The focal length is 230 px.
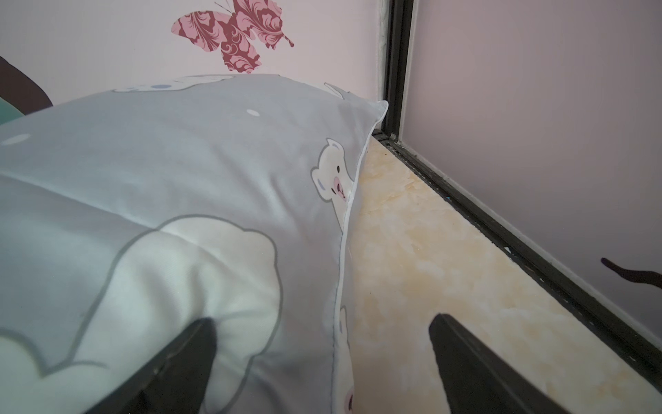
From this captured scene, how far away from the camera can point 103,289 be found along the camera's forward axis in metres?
0.084

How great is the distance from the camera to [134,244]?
0.298 feet

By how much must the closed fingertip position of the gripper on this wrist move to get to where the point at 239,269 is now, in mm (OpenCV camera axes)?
(-39, -23, 9)

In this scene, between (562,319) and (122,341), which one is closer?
(122,341)

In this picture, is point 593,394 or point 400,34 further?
point 400,34

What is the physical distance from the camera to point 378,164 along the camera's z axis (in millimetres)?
407

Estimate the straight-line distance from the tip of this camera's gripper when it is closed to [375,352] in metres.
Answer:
0.114

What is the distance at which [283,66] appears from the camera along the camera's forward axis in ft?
1.399

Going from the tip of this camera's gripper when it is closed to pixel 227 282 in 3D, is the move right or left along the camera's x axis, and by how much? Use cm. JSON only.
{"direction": "left", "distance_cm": 4.4}

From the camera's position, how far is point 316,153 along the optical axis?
0.193m

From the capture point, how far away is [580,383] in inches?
6.16

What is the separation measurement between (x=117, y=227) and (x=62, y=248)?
0.017m

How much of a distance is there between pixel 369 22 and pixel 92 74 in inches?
18.50

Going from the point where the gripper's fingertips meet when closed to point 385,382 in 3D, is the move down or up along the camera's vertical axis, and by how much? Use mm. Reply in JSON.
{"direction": "down", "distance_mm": 71}

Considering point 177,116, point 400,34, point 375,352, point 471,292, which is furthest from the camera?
point 400,34

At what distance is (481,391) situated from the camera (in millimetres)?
69

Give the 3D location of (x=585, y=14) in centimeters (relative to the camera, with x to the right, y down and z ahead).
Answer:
(23.4, -15.8, 20.8)

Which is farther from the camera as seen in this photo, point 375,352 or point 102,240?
point 375,352

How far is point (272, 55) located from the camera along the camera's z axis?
0.413 metres

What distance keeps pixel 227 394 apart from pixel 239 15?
460mm

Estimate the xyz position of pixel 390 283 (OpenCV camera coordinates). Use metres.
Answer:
(0.064, 0.074, 0.229)

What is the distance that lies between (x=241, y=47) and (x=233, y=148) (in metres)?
0.344

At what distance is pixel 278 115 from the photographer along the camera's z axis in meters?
0.189

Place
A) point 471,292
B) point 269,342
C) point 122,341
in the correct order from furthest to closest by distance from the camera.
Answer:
point 471,292, point 269,342, point 122,341

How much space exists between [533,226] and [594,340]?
16.3cm

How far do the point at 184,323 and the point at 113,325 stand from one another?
22mm

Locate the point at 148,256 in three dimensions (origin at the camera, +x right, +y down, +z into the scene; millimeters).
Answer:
(-69, 19, 91)
